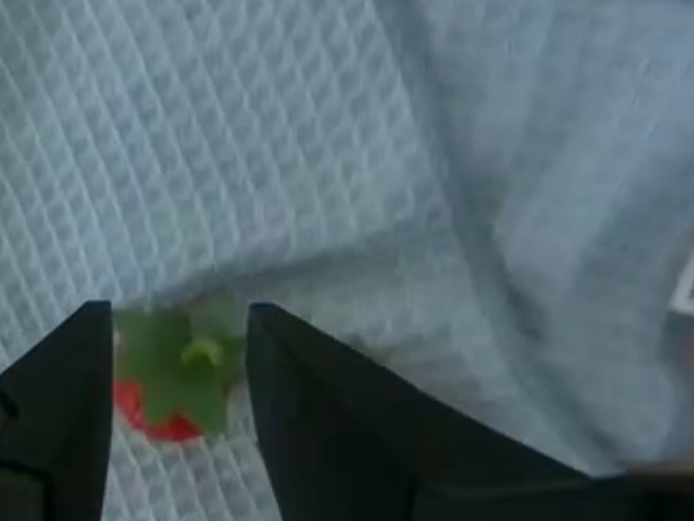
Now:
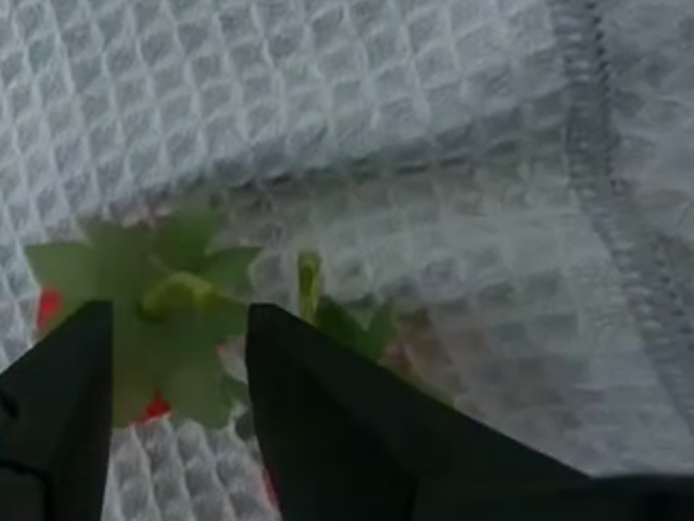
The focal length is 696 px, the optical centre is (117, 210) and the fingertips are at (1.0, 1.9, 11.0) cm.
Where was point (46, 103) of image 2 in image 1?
[102, 226]
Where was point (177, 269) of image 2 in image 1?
[200, 336]
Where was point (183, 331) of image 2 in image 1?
[204, 378]
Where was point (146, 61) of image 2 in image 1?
[170, 194]
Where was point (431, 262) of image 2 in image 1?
[370, 322]
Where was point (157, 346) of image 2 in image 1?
[191, 392]
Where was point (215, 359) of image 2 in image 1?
[230, 399]
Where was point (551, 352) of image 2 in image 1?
[455, 377]
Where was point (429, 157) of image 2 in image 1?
[363, 251]
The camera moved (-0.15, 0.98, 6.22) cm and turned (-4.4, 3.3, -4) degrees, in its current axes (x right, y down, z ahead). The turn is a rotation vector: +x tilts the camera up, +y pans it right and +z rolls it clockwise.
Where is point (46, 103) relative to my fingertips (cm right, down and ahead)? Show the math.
In image 1: (102, 226)
Lens distortion: small
Corrected for the turn = (102, 226) rotated by (4.4, -3.3, 4) degrees = (63, 170)
Shift in y = 170 − 103 = 67 px
Pixels from centre = 170 − 210 = -40 px
Depth = (focal length × move down − pixels from centre × move ahead) / shift = (696 × 0.98 − (-40) × 6.22) / 67 = (682.08 − (-248.8)) / 67 = 930.88 / 67 = 13.9 cm
Right of the camera = (x − centre x) × depth / focal length = (46 − 117) × 13.9 / 696 = -1.4 cm
Down from the camera = (y − centre y) × depth / focal length = (103 − 210) × 13.9 / 696 = -2.1 cm
From the fingertips = (right, down, depth) − fingertips = (-1.4, -2.1, 13.9) − (1.0, 1.9, 11.0) = (-2.4, -4.0, 2.9) cm
Would the fingertips close on that exact spot? no
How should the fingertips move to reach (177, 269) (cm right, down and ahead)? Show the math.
In image 1: (200, 336)
Lens distortion: small
Corrected for the turn = (200, 336) rotated by (4.4, -3.3, 4) degrees = (152, 285)
Shift in x = 152 − 177 = -25 px
Pixels from centre = 152 − 117 = 35 px
Depth = (focal length × move right − pixels from centre × move ahead) / shift = (696 × (-0.15) − 35 × 6.22) / (-25) = (-104.4 − 217.7) / (-25) = -322.1 / (-25) = 12.9 cm
Right of the camera = (x − centre x) × depth / focal length = (177 − 117) × 12.9 / 696 = 1.1 cm
Down from the camera = (y − centre y) × depth / focal length = (269 − 210) × 12.9 / 696 = 1.1 cm
From the fingertips = (right, down, depth) − fingertips = (1.1, 1.1, 12.9) − (1.0, 1.9, 11.0) = (0.1, -0.8, 1.9) cm
Would the fingertips close on that exact spot? no
